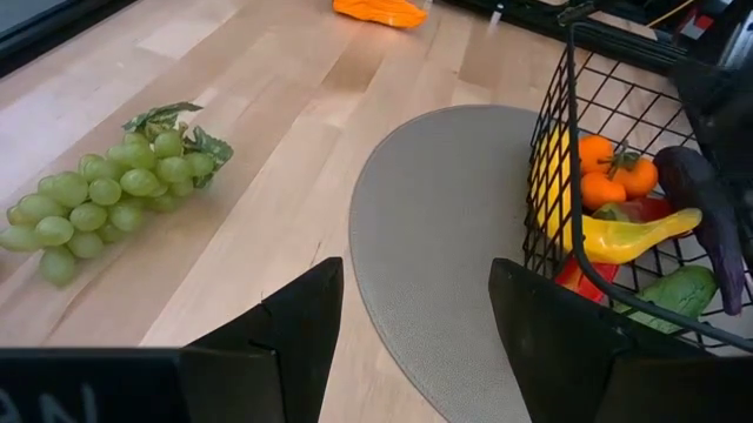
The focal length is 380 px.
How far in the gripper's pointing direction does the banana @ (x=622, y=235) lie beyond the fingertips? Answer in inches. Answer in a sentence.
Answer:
For the fingertips to be even with the banana @ (x=622, y=235), the arm must advance 5.8 inches.
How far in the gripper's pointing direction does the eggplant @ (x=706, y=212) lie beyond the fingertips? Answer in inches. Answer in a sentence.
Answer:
For the fingertips to be even with the eggplant @ (x=706, y=212), the arm must advance 7.6 inches.
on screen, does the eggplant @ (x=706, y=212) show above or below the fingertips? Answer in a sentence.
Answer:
The eggplant @ (x=706, y=212) appears above the fingertips in the photo.
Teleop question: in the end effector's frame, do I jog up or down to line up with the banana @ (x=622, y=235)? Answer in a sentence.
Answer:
To aim directly at the banana @ (x=622, y=235), the end effector must shift, in its own frame, down.
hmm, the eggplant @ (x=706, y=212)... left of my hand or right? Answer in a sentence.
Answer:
To center on the eggplant @ (x=706, y=212), the arm must translate right.
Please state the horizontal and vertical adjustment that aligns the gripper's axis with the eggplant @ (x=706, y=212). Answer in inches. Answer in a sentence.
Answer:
To center the eggplant @ (x=706, y=212) on the tool axis, the gripper moves 10.0 inches right and 1.8 inches down.
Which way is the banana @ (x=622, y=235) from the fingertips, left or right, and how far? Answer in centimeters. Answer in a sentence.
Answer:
The off-center distance of the banana @ (x=622, y=235) from the gripper centerline is 15.8 centimeters right.
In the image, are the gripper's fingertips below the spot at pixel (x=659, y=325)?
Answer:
No.
